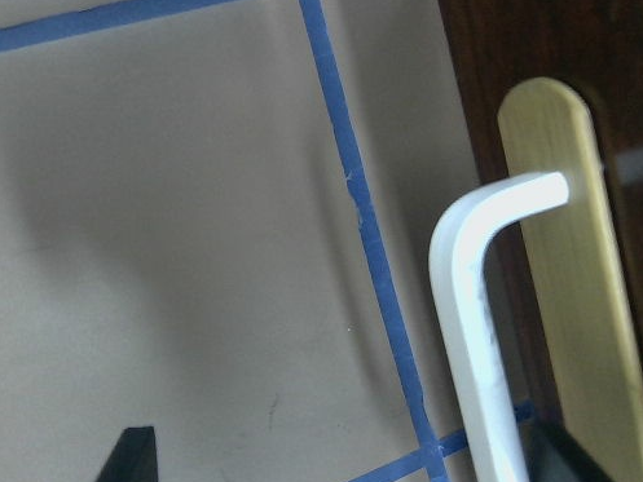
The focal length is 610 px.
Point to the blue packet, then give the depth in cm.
blue packet not found

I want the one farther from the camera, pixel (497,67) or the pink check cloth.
pink check cloth not found

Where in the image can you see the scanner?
not in frame

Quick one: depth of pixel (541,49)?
about 17.4 centimeters

